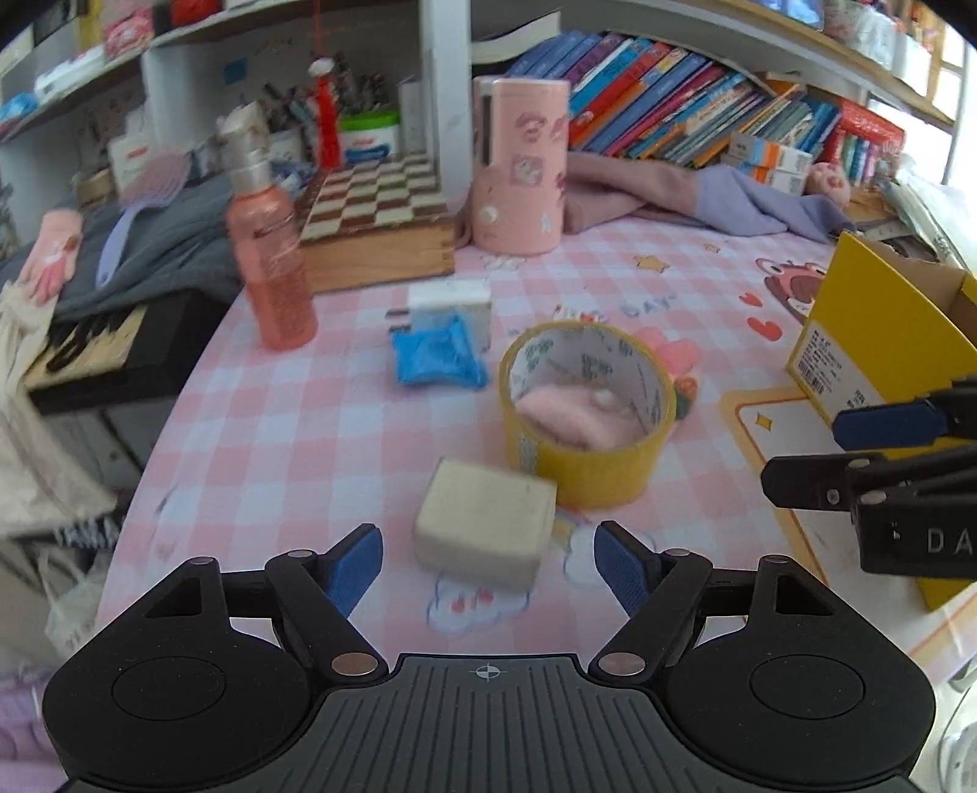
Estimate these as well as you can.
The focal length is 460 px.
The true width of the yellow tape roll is 76 mm.
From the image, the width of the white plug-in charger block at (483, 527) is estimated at 51 mm.
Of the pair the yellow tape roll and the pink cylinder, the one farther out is the pink cylinder.
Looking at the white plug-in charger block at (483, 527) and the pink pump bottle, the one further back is the pink pump bottle.
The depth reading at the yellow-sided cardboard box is 225 mm.
